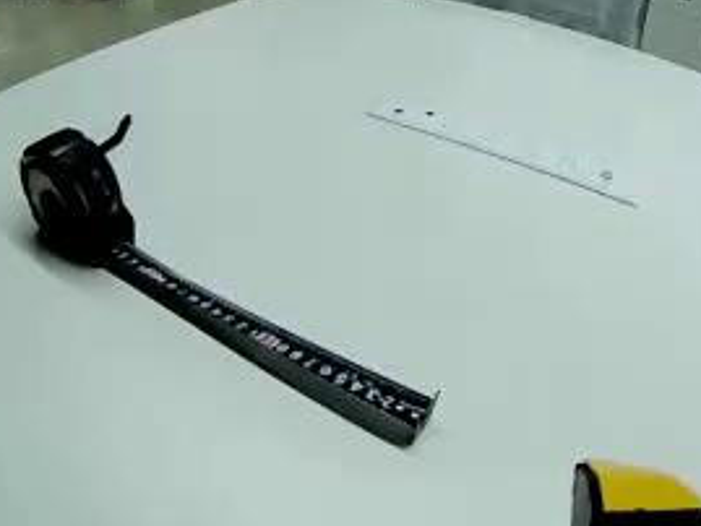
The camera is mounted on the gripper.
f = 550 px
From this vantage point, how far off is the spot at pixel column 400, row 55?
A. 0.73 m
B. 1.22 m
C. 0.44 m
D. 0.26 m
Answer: A. 0.73 m
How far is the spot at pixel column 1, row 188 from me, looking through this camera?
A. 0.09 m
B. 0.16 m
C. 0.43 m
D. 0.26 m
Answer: C. 0.43 m
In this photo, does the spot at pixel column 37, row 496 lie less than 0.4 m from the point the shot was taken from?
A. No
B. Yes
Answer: B. Yes
